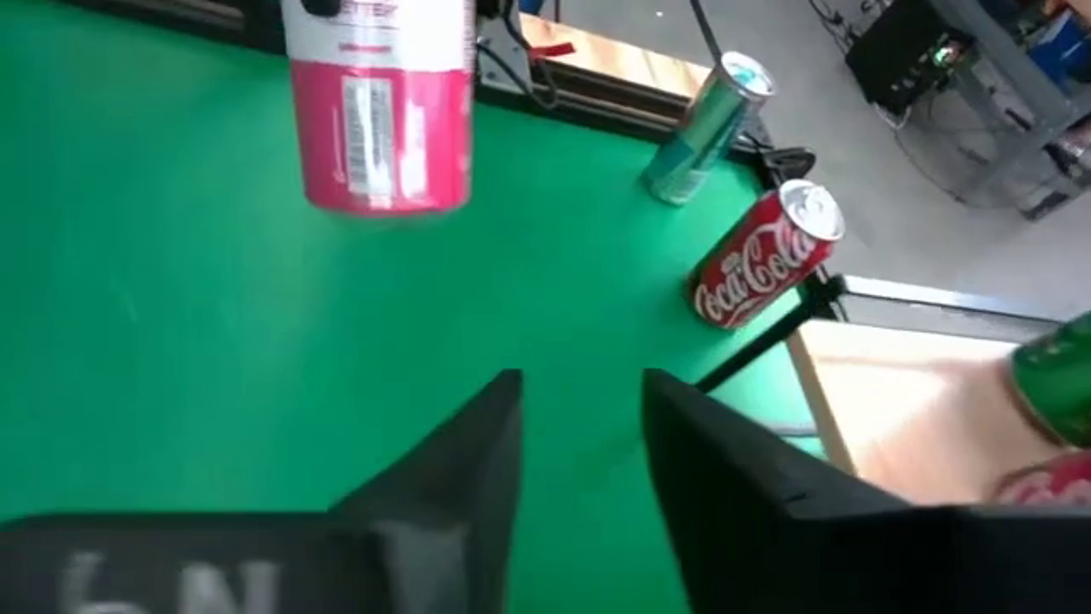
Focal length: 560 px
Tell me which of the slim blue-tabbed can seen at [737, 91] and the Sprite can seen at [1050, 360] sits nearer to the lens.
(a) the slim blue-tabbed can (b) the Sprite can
(b)
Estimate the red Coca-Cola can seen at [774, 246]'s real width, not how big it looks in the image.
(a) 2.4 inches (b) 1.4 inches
(a)
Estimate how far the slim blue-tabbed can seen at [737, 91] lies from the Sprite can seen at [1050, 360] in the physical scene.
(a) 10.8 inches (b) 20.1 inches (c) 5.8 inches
(a)
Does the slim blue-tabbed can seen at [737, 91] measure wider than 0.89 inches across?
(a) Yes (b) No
(a)
